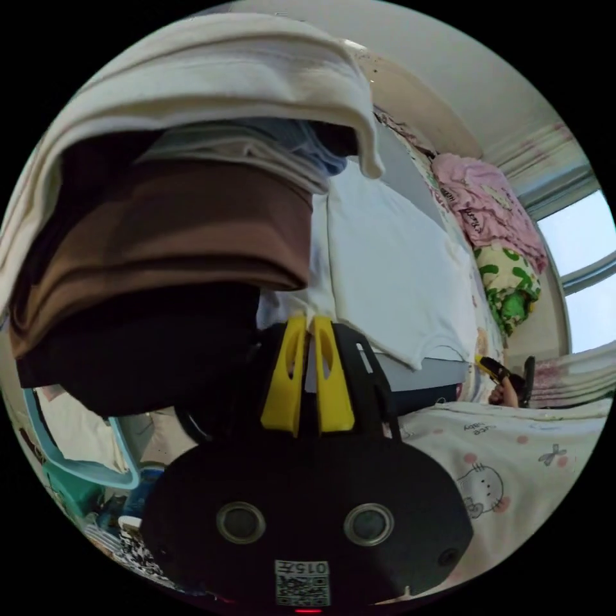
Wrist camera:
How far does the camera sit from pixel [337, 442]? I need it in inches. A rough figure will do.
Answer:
Somewhere near 2in.
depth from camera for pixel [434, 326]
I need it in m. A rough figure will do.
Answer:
Around 0.33m.
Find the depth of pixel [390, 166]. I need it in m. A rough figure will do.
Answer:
Looks like 0.47m.
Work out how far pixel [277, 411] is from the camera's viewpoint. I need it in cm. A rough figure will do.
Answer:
Pixel [277, 411] sits about 7cm away.
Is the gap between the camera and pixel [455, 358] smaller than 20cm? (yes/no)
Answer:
no
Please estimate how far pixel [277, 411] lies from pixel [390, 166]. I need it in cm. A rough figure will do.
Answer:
Looks like 76cm.
